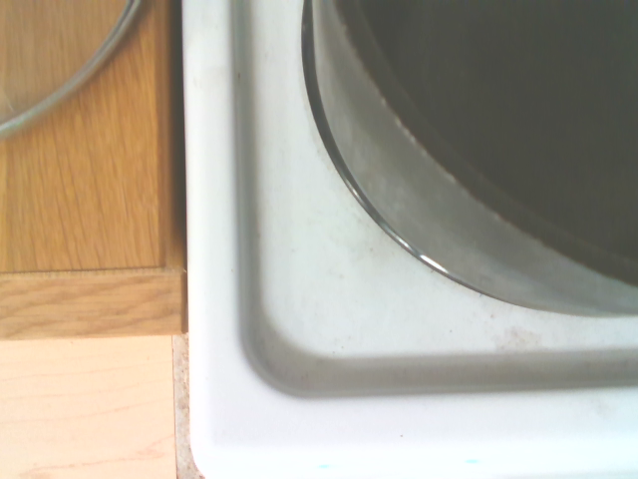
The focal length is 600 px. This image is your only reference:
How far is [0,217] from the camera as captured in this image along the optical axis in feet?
0.640
